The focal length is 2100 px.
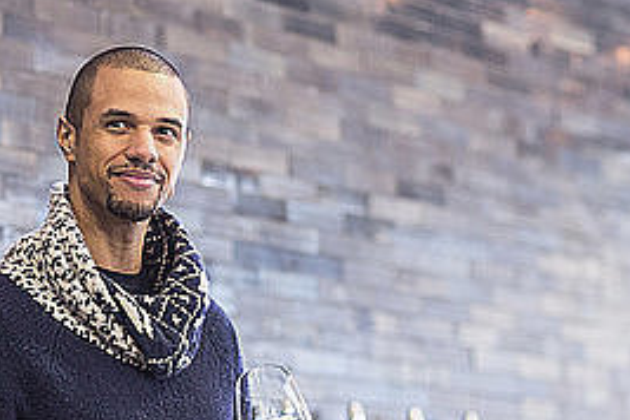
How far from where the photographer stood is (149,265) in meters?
3.09

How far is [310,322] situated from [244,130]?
1.77ft

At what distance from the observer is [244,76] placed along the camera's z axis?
5647 millimetres

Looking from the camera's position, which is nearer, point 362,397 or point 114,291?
point 114,291

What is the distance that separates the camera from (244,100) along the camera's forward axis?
5.63 metres

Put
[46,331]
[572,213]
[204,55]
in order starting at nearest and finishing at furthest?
1. [46,331]
2. [204,55]
3. [572,213]

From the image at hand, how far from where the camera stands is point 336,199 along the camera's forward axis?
230 inches

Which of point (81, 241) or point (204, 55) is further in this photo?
point (204, 55)

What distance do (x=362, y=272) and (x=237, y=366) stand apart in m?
2.73

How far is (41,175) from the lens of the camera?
16.3 feet

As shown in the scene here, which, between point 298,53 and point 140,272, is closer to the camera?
point 140,272

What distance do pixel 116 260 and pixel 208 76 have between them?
2.54 m

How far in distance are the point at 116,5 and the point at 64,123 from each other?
7.47 ft

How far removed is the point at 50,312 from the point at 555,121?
4.02 metres

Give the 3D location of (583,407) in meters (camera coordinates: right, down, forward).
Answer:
(0.84, 0.61, 6.51)

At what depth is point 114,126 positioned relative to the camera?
297cm

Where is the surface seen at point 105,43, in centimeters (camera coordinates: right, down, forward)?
(-52, -41, 526)

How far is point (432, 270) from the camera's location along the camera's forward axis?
6.10m

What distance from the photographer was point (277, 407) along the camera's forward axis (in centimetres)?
253

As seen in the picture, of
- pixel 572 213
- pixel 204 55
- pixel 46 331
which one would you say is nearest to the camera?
pixel 46 331

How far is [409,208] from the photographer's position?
608 centimetres

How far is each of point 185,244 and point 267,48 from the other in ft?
8.81

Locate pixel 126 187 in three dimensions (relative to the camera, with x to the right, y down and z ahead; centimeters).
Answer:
(-26, -3, 294)
